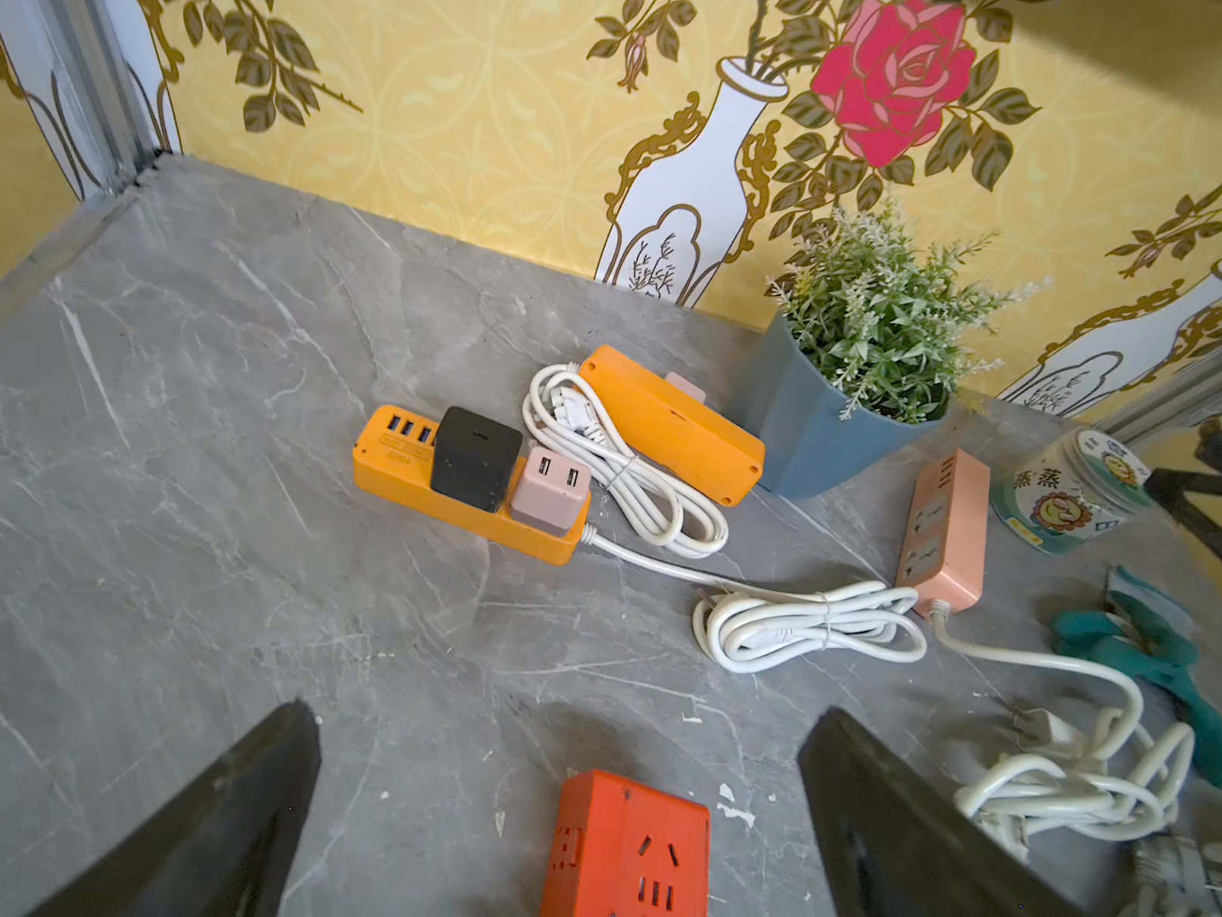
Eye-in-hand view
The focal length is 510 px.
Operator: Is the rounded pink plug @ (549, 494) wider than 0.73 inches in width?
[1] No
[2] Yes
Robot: [2] Yes
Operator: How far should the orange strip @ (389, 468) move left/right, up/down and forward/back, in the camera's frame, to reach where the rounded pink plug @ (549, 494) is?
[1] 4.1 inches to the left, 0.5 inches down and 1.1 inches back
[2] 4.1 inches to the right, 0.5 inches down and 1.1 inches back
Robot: [2] 4.1 inches to the right, 0.5 inches down and 1.1 inches back
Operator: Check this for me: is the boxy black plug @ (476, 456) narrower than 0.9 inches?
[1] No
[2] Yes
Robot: [1] No
